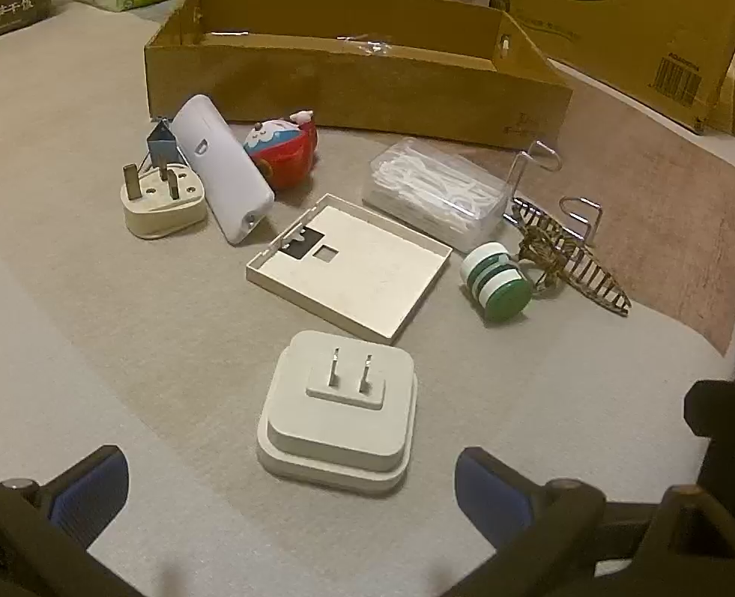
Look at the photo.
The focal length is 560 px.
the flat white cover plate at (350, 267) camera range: 31.9 centimetres
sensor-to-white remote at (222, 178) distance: 33.2 centimetres
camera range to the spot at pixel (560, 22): 61.9 centimetres
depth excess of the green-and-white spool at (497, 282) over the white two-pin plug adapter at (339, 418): 7.7 centimetres
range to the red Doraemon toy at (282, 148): 33.4 centimetres
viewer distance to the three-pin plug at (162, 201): 31.1 centimetres
